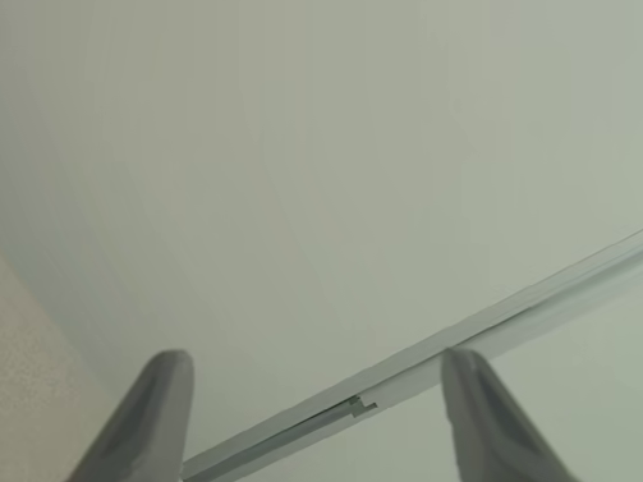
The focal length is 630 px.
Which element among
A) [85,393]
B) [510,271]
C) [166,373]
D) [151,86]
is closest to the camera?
[166,373]

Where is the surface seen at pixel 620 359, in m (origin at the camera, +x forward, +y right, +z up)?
(0.795, 0.388, -0.154)

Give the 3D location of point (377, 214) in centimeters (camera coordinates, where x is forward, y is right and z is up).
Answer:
(70.3, 6.2, 2.8)

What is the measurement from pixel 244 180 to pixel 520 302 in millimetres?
362

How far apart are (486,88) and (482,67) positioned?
0.022m

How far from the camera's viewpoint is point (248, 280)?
2.321 feet

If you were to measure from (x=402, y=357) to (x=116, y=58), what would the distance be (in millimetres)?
455

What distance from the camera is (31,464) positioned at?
0.998 ft

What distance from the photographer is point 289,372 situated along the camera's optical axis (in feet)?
2.470

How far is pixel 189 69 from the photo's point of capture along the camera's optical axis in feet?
2.072

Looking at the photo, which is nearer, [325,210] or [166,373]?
[166,373]

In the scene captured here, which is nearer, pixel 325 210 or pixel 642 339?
pixel 325 210

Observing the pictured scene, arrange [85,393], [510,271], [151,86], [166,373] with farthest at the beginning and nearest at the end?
[510,271]
[151,86]
[85,393]
[166,373]

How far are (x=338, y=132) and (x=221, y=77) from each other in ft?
0.419

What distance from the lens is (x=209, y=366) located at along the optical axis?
2.394 feet

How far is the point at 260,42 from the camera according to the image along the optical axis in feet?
2.078

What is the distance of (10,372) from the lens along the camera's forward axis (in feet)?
1.103

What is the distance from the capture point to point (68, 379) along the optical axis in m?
0.399

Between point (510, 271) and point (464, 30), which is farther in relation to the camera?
point (510, 271)

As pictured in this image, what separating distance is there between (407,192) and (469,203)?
0.244 ft

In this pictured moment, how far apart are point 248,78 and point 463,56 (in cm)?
21.7

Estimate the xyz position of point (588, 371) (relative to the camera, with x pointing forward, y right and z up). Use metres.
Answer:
(0.797, 0.348, -0.169)

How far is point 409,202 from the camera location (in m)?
0.705
